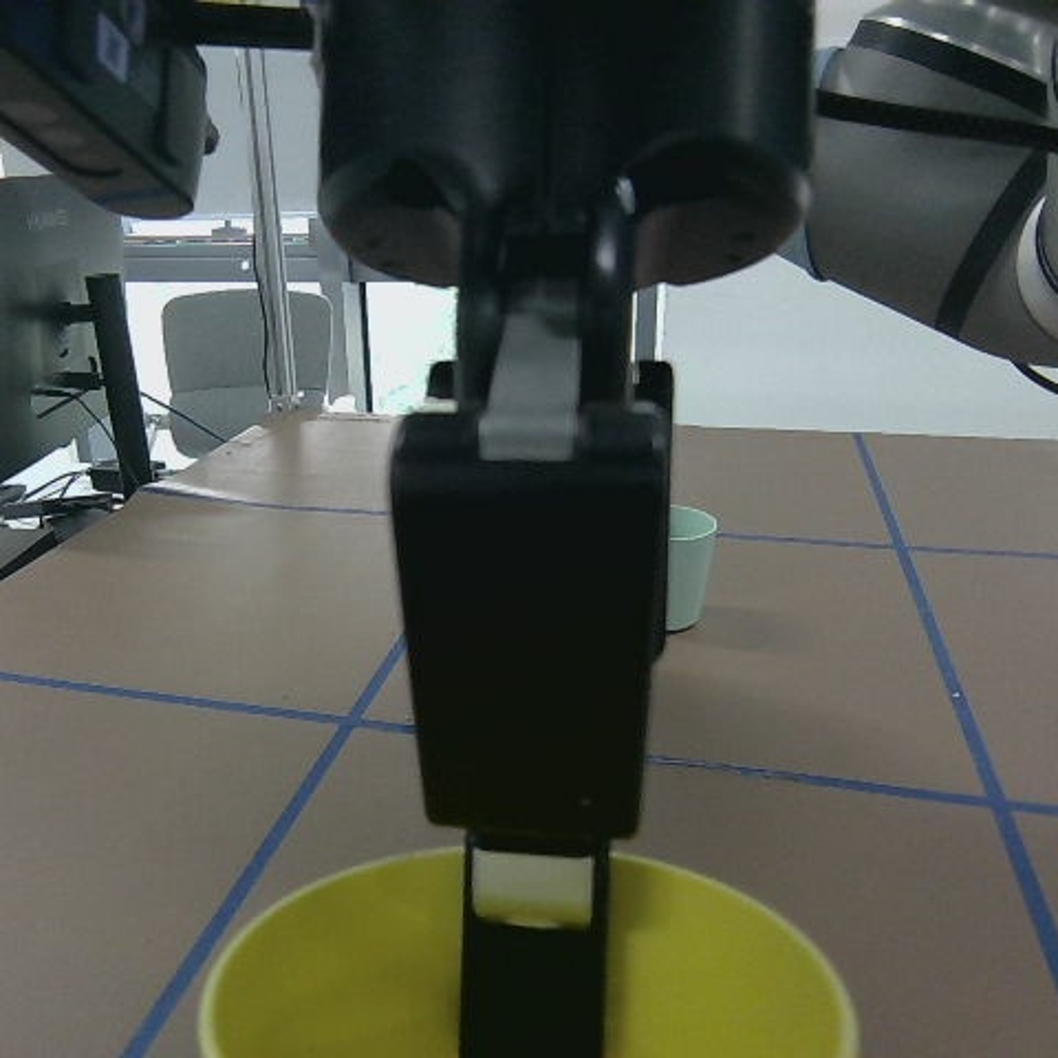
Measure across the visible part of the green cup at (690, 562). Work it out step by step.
True size: about 9.4 cm
Edge pixels: (687, 626), (694, 509)
Size in pixels = sqrt((694 - 687)^2 + (626 - 509)^2) = 117 px
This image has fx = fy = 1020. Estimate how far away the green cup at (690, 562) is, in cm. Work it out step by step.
Depth = focal length * true size / size in pixels = 1020 * 9.4 / 117 = 81.9 cm
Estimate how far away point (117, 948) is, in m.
0.51
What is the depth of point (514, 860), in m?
0.17
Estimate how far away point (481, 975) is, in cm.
18.2
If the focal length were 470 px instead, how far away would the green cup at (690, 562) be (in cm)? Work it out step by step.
Depth = focal length * true size / size in pixels = 470 * 9.4 / 117 = 37.8 cm
